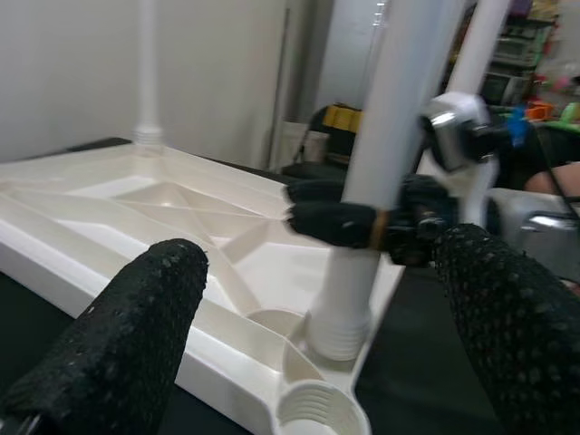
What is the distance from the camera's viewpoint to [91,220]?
15.82 inches

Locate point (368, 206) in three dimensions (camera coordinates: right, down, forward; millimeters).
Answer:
(48, -7, 234)

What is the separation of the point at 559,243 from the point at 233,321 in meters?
0.213

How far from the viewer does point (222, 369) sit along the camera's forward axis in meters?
0.230

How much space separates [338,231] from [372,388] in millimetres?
120

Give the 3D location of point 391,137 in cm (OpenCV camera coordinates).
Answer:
(5.9, -4.8, 22.2)

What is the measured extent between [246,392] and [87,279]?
176 millimetres

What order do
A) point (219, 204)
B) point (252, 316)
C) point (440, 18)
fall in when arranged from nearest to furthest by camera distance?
point (440, 18)
point (252, 316)
point (219, 204)

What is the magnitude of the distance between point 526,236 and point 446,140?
7.6 cm

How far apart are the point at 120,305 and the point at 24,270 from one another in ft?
0.998

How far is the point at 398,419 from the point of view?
241 millimetres

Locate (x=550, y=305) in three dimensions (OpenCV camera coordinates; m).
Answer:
(0.044, 0.015, 0.062)

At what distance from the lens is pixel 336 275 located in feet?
0.845

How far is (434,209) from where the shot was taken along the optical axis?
0.224m

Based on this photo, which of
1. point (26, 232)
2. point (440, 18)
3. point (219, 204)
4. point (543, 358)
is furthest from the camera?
point (219, 204)

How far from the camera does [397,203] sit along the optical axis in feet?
0.774

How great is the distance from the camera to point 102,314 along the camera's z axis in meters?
0.062

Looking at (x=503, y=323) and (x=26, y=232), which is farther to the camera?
(x=26, y=232)

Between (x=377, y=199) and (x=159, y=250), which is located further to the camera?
(x=377, y=199)

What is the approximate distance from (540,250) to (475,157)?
2.69 inches

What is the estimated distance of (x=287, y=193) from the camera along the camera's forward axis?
10.49 inches

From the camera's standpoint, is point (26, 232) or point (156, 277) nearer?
point (156, 277)

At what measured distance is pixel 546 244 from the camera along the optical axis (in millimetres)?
216
